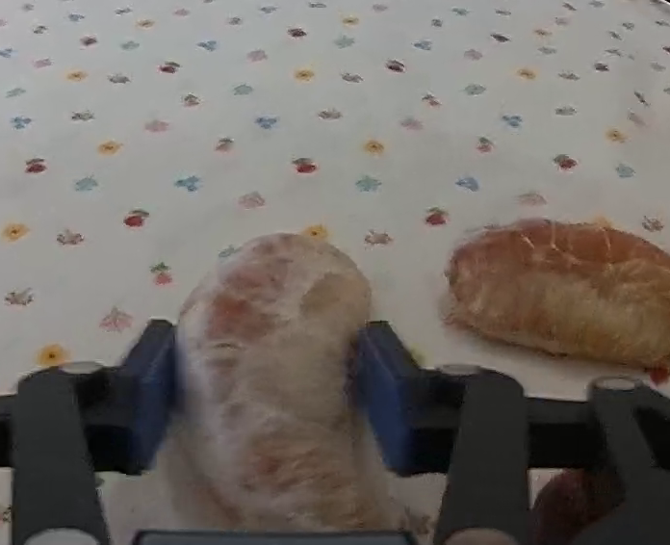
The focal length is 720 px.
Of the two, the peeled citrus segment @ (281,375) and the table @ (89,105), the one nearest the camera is the peeled citrus segment.
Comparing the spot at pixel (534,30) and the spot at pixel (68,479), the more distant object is the spot at pixel (534,30).
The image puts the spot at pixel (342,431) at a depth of 5.2 inches.
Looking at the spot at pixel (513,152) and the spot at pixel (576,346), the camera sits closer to the spot at pixel (576,346).
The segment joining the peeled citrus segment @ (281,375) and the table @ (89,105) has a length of 6.2 inches.
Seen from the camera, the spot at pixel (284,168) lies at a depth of 8.9 inches.
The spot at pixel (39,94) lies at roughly 9.9 inches from the camera.
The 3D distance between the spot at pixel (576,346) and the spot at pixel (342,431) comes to 3.0 inches.
